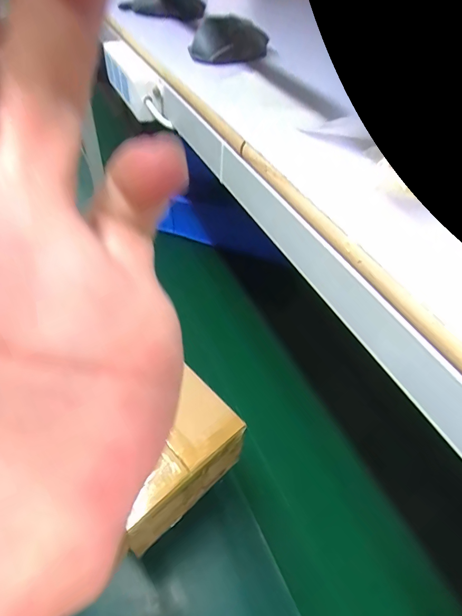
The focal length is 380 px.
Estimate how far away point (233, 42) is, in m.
0.444
